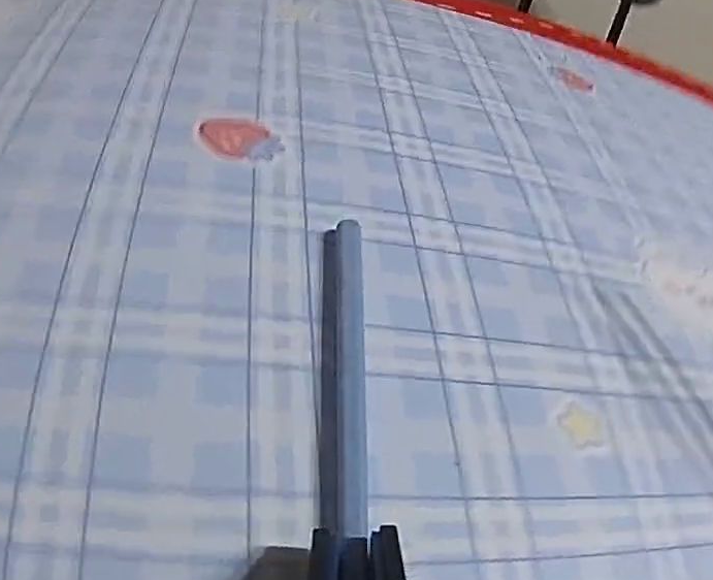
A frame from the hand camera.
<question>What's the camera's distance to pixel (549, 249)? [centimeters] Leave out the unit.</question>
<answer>22.1</answer>
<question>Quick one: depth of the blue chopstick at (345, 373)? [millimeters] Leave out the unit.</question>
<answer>157</answer>
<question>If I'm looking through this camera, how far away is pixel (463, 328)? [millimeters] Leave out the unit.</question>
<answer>182</answer>
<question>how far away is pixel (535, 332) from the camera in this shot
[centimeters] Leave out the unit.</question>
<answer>19.0</answer>
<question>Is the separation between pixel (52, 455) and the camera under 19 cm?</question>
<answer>yes</answer>
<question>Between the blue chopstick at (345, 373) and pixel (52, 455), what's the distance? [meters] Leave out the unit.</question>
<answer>0.073</answer>
